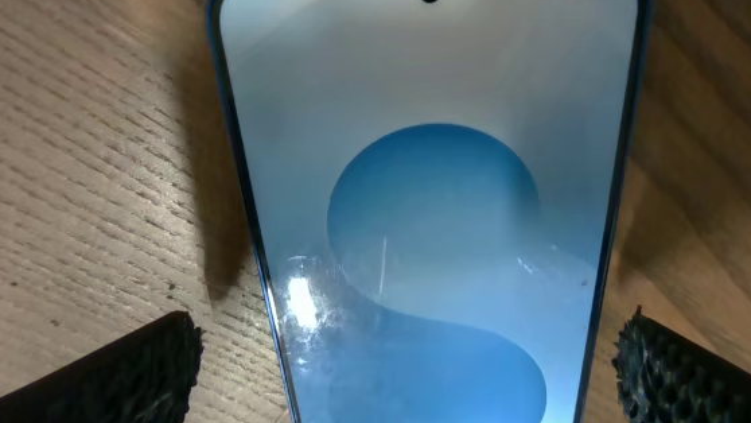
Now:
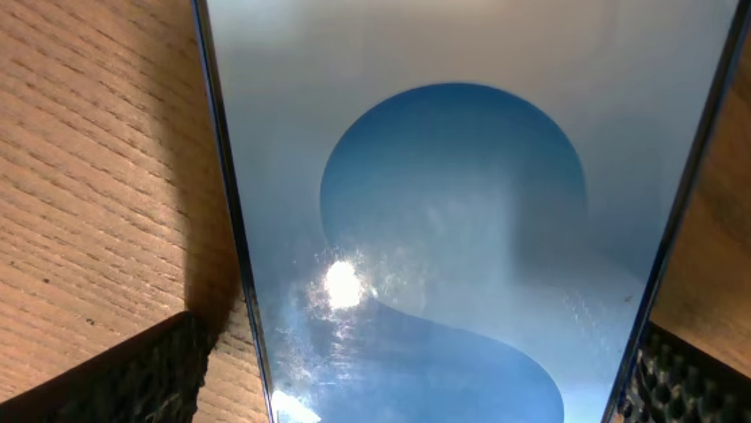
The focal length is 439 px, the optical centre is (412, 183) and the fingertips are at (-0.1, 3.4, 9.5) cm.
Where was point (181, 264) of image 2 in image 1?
[145, 268]
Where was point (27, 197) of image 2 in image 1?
[4, 206]
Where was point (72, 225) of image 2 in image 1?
[44, 232]
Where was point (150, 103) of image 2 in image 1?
[126, 126]
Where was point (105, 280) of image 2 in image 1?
[72, 283]
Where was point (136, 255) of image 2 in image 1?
[104, 259]
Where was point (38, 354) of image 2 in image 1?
out of view
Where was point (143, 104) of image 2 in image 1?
[120, 127]
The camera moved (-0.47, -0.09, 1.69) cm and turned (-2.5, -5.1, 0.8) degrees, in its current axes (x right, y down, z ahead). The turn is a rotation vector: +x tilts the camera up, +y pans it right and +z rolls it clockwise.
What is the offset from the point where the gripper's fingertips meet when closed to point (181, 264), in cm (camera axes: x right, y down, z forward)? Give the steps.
In image 1: (145, 268)
Lens distortion: small
With the camera's turn undone = (145, 268) rotated by (2.5, 5.1, -0.8) degrees = (199, 248)
Disparity in x = 199 - 181 = 18 px
Pixels from centre = 199 - 412 = -213 px
Depth = (focal length · move right - pixels from centre · move ahead) / disparity = (439 · (-0.47) - (-213) · 1.69) / 18 = (-206.33 - (-359.97)) / 18 = 153.64 / 18 = 8.5 cm
Right of the camera = (x - centre x) · depth / focal length = (181 - 412) · 8.5 / 439 = -4.5 cm
Down from the camera = (y - centre y) · depth / focal length = (264 - 183) · 8.5 / 439 = 1.6 cm
Offset = (right, down, depth) - fingertips = (-4.5, 1.6, 8.5) - (-0.1, 3.4, 9.5) = (-4.4, -1.8, -1.0) cm
Between the fingers? no
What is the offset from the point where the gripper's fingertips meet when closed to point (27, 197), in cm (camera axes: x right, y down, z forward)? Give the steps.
In image 1: (4, 206)
Lens distortion: small
With the camera's turn undone = (4, 206) rotated by (2.5, 5.1, -0.8) degrees = (72, 191)
Disparity in x = 72 - 27 = 45 px
Pixels from centre = 72 - 412 = -340 px
Depth = (focal length · move right - pixels from centre · move ahead) / disparity = (439 · (-0.47) - (-340) · 1.69) / 45 = (-206.33 - (-574.6)) / 45 = 368.27 / 45 = 8.2 cm
Right of the camera = (x - centre x) · depth / focal length = (27 - 412) · 8.2 / 439 = -7.2 cm
Down from the camera = (y - centre y) · depth / focal length = (197 - 183) · 8.2 / 439 = 0.3 cm
Offset = (right, down, depth) - fingertips = (-7.2, 0.3, 8.2) - (-0.1, 3.4, 9.5) = (-7.1, -3.1, -1.3) cm
Between the fingers? no
